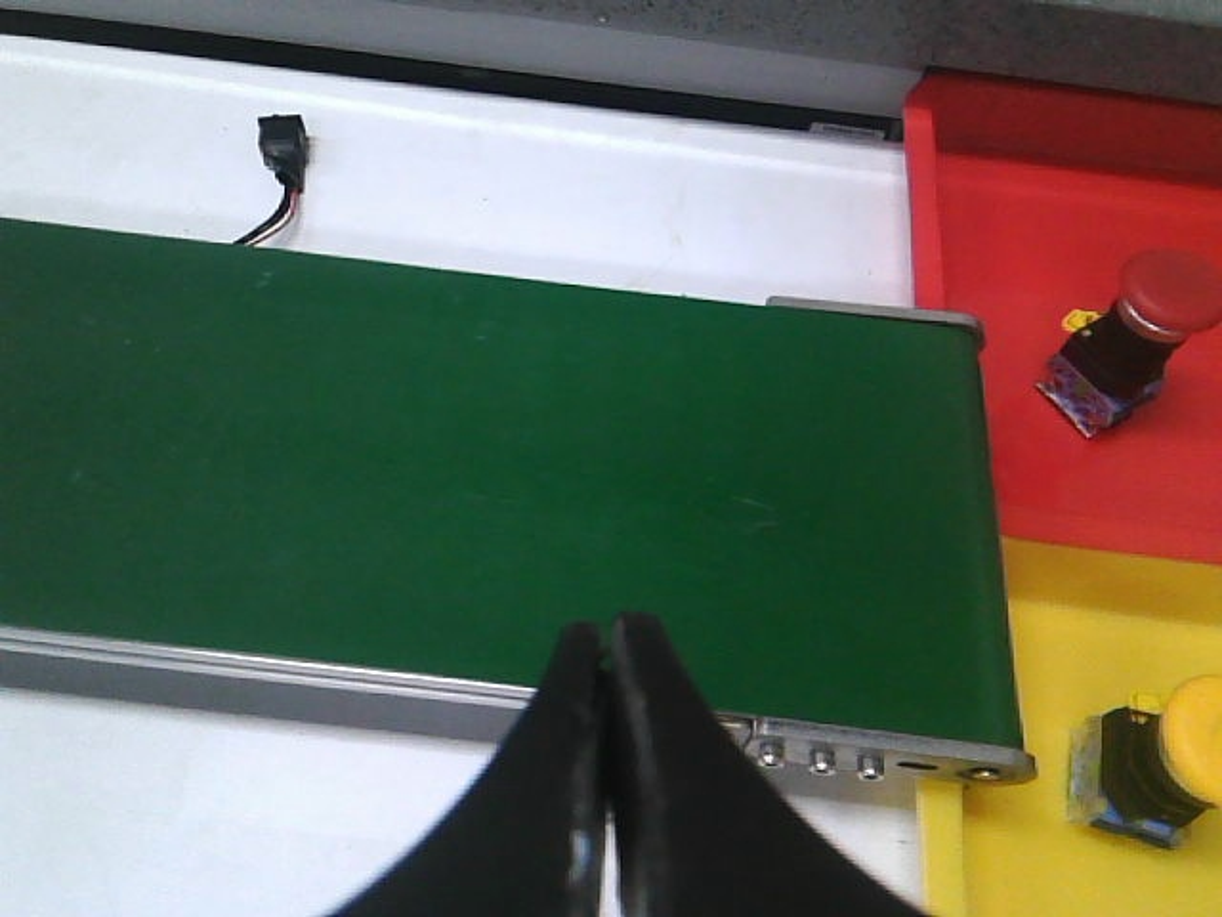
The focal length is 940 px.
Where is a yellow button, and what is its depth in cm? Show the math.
Pixel: (1194, 707)
Endpoints: (1191, 679), (1191, 793)
Size in pixels = 793 - 679 = 114 px
Physical size ≈ 3.1 cm
Depth = focal length × physical size / size in pixels = 940 × 3.1 / 114 = 25.6 cm
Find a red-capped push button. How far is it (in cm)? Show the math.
Pixel: (1169, 285)
Endpoints: (1169, 251), (1169, 342)
Size in pixels = 342 - 251 = 91 px
Physical size ≈ 3.5 cm
Depth = focal length × physical size / size in pixels = 940 × 3.5 / 91 = 36.2 cm
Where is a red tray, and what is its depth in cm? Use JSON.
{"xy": [1041, 186], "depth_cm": 47.4}
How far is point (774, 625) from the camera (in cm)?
28.2
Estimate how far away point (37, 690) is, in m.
0.330
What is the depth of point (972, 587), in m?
0.290
